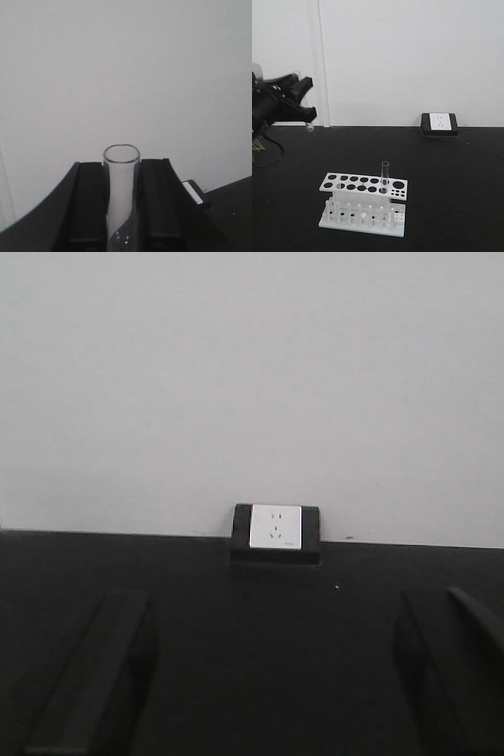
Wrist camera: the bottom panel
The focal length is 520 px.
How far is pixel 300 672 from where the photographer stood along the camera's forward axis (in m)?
0.610

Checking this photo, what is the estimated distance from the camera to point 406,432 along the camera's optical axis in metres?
0.834

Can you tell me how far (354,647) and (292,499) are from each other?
0.313 metres

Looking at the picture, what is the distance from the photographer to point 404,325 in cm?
77.3

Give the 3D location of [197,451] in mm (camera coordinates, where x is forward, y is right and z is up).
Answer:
(874, -91, 89)

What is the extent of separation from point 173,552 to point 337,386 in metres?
0.384

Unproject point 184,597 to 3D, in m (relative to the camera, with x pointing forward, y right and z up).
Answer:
(0.756, -0.097, -0.134)

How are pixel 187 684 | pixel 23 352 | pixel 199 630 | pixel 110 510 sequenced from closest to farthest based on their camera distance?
pixel 187 684 < pixel 199 630 < pixel 23 352 < pixel 110 510

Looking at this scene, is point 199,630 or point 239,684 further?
point 199,630

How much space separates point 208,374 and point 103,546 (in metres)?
0.341

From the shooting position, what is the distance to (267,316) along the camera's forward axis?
2.571 ft

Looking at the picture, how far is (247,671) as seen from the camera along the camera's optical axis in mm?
612

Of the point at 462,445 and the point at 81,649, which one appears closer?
the point at 81,649

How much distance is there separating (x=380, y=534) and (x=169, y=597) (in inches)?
15.21

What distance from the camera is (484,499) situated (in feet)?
2.851

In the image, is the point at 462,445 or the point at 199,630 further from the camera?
the point at 462,445

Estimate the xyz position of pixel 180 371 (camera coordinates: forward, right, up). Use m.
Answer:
(0.826, -0.113, 0.210)

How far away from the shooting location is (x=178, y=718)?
0.547 metres

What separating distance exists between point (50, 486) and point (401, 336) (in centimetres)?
63.5

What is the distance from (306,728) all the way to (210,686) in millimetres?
117

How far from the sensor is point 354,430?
0.840m

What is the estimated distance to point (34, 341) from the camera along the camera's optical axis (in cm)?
82.5

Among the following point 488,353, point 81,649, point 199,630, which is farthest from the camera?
point 488,353
